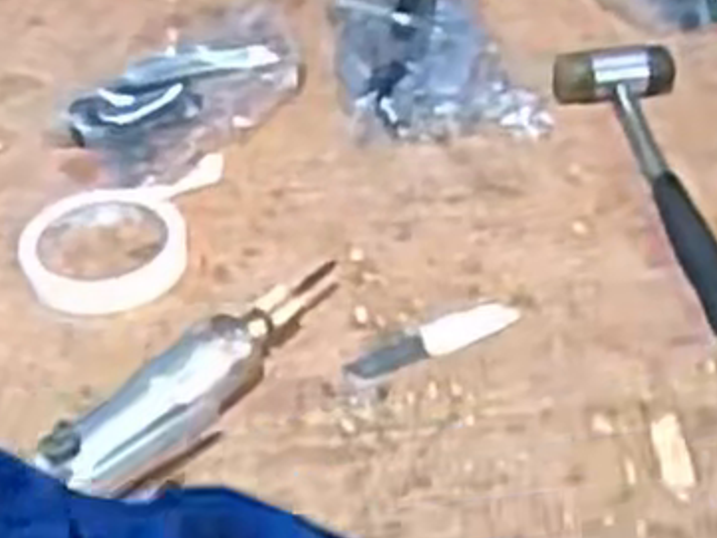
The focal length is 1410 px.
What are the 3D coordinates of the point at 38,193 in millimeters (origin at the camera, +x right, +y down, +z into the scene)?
(-204, -48, 920)

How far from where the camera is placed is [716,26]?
1.03 metres

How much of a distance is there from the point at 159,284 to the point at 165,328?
3.6 centimetres

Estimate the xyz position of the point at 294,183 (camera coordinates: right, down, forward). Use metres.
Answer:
(-0.041, -0.055, 0.919)

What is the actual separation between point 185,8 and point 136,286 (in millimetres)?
308

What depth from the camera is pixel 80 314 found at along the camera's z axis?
83.7cm

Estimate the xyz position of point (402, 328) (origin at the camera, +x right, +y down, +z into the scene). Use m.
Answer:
(0.025, 0.034, 0.812)

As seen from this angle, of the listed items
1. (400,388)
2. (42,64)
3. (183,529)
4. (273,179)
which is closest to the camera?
(183,529)

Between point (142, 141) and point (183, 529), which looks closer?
point (183, 529)

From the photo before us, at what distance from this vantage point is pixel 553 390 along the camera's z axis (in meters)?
0.78

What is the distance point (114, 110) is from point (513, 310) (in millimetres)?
315

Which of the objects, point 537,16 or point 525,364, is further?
point 537,16

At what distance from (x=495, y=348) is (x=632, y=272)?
4.13 inches

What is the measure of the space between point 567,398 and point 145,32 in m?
0.46

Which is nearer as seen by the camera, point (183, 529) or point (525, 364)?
point (183, 529)

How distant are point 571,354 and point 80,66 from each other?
1.447 feet

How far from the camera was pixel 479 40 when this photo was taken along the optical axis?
3.291 feet

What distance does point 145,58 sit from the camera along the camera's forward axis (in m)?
1.01

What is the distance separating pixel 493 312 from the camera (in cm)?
81.5

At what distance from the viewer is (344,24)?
1.05 meters

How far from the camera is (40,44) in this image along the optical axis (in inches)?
41.56

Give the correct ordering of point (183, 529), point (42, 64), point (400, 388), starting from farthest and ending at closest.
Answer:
point (42, 64), point (400, 388), point (183, 529)

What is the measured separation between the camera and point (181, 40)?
1029 millimetres
